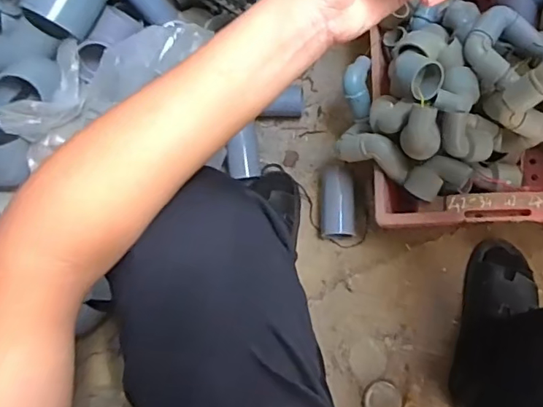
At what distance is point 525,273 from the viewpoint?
74.7 centimetres

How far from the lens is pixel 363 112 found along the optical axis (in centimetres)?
77.6

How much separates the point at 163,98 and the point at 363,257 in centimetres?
59.7

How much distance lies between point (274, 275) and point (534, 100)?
0.42 meters

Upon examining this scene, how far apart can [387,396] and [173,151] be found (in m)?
0.62

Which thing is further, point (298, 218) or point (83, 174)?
point (298, 218)

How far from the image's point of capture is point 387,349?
2.665ft

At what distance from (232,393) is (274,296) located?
7.2 centimetres

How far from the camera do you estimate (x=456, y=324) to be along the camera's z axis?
78.3 centimetres

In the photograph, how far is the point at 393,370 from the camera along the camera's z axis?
0.80m

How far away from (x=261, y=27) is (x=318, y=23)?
37mm

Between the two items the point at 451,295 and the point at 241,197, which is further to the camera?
the point at 451,295

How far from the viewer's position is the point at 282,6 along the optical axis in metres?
0.31

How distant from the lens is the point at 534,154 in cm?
79.3

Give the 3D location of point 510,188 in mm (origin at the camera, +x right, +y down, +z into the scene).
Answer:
(354, -20, 691)

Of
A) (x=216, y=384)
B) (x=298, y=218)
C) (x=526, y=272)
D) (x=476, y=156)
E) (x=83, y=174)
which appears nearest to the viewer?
(x=83, y=174)

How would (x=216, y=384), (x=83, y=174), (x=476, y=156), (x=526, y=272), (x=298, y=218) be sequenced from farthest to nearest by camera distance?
(x=298, y=218) → (x=526, y=272) → (x=476, y=156) → (x=216, y=384) → (x=83, y=174)

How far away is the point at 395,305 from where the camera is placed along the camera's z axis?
2.694 feet

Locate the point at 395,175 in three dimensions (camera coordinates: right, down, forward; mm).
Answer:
(182, -40, 708)

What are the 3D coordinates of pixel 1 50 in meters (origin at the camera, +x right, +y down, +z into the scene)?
(-0.429, -0.252, 0.881)

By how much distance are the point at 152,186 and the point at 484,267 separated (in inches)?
24.26

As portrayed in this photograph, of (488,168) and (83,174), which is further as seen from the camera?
(488,168)

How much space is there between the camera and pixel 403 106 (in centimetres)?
67.7
